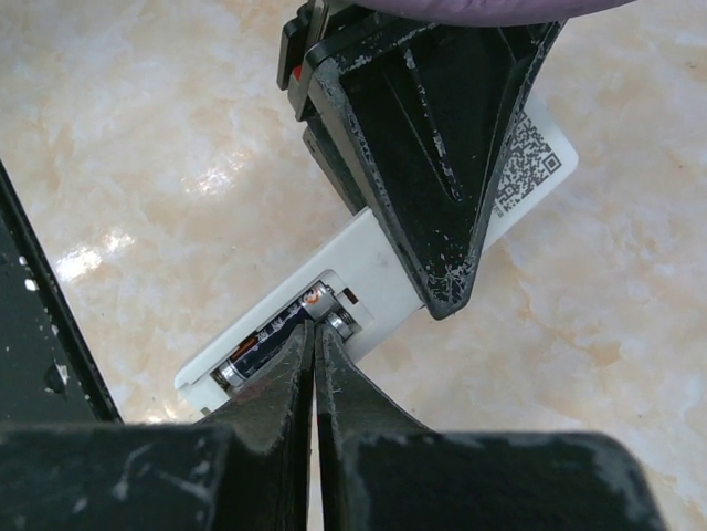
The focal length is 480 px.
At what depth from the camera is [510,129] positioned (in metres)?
0.143

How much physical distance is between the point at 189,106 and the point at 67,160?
0.303 feet

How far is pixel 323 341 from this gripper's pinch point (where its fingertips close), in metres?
0.023

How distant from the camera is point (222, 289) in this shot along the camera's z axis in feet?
0.996

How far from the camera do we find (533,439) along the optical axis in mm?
35

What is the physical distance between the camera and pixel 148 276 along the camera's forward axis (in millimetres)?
305

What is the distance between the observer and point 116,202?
31.4cm

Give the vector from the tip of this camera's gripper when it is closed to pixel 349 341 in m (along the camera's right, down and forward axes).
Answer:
(0.010, 0.003, 0.004)

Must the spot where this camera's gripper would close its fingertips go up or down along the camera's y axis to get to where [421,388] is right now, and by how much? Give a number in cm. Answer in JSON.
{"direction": "down", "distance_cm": 5.3}

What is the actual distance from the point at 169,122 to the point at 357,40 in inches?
9.61

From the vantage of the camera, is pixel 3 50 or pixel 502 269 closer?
pixel 502 269

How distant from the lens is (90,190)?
31.6cm

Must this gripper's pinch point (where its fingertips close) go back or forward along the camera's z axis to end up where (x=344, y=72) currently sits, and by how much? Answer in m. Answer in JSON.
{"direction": "back", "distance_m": 0.027}

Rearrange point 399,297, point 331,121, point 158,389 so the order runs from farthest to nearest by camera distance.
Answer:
point 158,389
point 399,297
point 331,121

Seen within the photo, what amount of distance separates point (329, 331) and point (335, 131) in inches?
2.24

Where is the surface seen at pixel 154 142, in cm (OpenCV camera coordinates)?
(-13.8, -8.5, 32.2)

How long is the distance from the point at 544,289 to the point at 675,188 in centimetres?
10.9

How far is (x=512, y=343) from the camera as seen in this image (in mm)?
297

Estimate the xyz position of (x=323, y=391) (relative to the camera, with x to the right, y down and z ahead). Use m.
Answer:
(-0.006, 0.025, 0.094)

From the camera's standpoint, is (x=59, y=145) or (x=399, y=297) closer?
(x=399, y=297)

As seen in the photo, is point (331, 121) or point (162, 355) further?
point (162, 355)

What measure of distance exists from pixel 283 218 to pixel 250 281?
1.83 inches

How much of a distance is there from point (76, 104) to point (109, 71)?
33 mm

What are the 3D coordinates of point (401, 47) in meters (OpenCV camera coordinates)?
(0.012, -0.057, 0.125)

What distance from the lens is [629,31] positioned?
0.335 meters

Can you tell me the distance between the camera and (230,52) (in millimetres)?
334

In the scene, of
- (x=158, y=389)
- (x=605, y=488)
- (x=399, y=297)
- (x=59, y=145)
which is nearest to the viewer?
(x=605, y=488)
